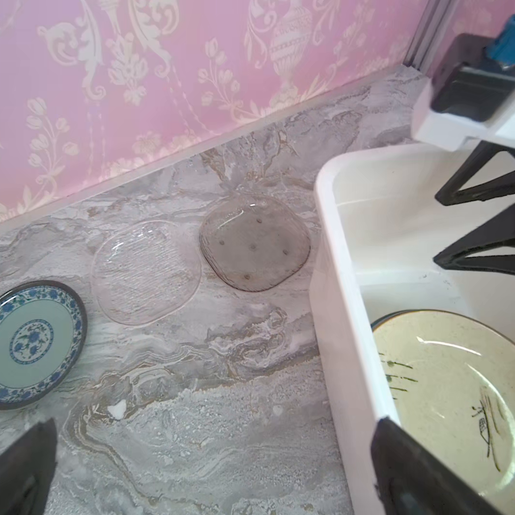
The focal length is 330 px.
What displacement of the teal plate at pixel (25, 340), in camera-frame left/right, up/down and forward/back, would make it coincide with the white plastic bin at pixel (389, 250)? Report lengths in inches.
Right by 17.9 inches, up by 4.2 inches and back by 0.5 inches.

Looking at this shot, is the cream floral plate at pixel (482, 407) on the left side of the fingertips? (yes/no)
No.

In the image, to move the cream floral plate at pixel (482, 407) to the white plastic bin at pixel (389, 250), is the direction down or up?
Up.

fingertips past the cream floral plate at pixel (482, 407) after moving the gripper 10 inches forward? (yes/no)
Yes.

